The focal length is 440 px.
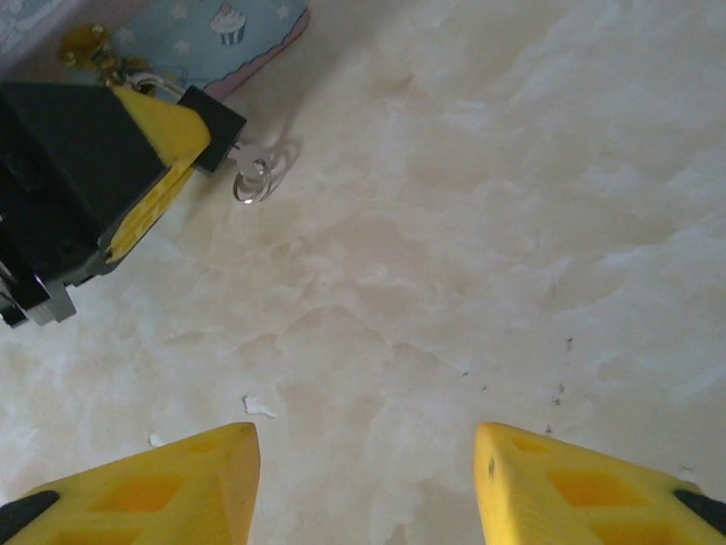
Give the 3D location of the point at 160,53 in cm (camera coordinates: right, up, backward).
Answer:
(-9.6, 10.2, -20.6)

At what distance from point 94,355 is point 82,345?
11mm

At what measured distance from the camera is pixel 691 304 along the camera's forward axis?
5.68 inches

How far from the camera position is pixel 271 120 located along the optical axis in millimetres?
217

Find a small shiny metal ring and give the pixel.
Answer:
[252,182]

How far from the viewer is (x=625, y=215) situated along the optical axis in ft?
0.51

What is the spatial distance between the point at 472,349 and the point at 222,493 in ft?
0.36

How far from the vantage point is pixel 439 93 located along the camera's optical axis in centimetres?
19.1

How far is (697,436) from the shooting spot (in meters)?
0.14

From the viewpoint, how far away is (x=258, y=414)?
0.606 ft

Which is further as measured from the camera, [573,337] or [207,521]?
[573,337]

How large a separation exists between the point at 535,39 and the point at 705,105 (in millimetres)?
68

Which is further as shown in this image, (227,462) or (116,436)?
(116,436)

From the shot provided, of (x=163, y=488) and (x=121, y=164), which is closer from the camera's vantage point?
(x=163, y=488)

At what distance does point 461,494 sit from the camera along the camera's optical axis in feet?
0.50

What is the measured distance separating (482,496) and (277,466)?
0.365 feet

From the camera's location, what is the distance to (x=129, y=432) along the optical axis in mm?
203

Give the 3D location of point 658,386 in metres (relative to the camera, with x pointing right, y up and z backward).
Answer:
(0.095, -0.037, -0.142)

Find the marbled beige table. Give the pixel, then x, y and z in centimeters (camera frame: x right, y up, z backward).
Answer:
(511,227), at (5.6, 1.7, -16.9)
